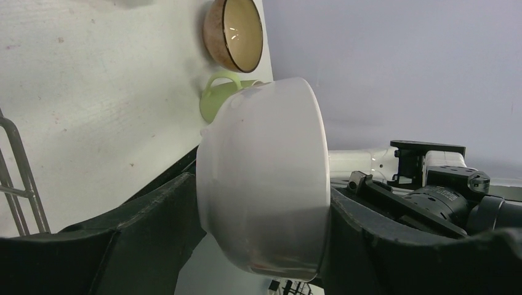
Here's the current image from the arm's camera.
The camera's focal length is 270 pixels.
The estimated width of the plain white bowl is 56 mm.
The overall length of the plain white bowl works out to 85 mm.
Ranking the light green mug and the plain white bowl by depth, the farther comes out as the light green mug.
